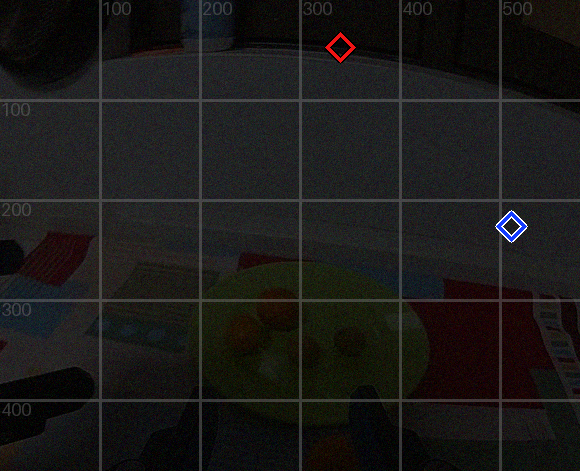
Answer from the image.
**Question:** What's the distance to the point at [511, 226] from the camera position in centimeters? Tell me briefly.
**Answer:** Close to 41.1 cm.

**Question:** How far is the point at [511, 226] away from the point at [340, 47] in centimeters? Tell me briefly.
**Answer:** Around 28.8 cm, point to point.

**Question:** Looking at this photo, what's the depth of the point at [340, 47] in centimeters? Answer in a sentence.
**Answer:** I'd estimate 41.8 cm.

